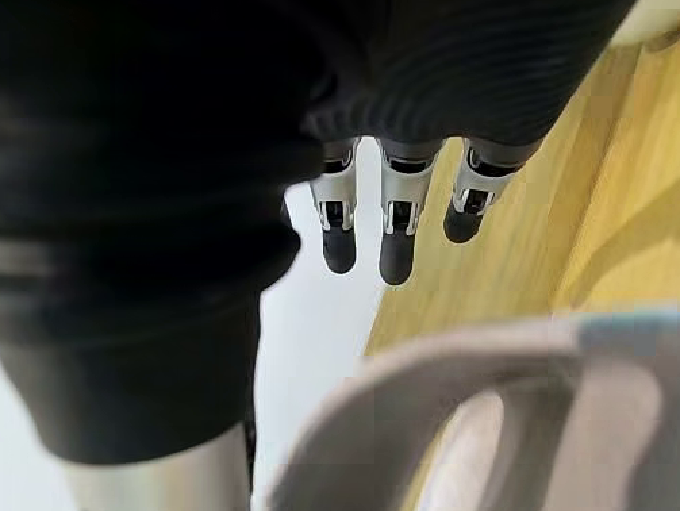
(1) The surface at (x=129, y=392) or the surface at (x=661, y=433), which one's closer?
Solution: The surface at (x=129, y=392)
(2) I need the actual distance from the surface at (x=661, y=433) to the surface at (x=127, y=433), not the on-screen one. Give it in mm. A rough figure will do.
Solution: Approximately 101 mm
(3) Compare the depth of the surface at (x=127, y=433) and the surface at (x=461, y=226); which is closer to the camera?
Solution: The surface at (x=127, y=433)
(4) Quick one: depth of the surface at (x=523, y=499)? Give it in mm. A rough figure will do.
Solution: Approximately 113 mm
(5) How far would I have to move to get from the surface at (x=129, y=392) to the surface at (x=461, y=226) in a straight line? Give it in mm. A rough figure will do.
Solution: Approximately 113 mm
